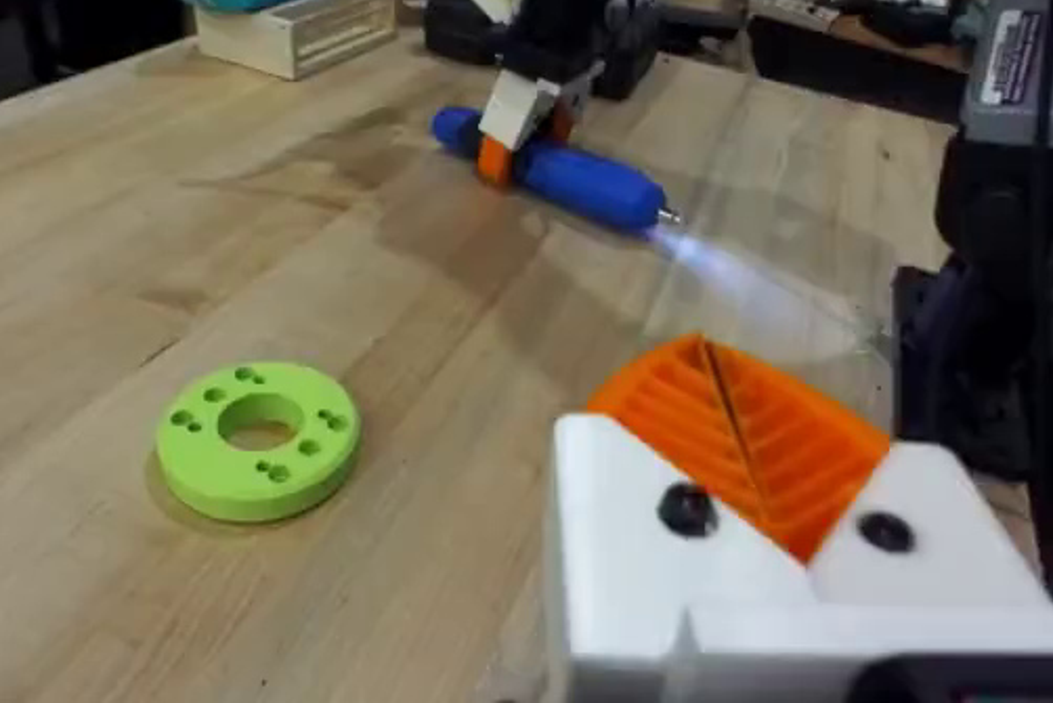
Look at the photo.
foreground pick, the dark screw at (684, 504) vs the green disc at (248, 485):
The dark screw.
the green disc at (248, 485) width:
0.085 m.
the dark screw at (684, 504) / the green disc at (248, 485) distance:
0.257 m.
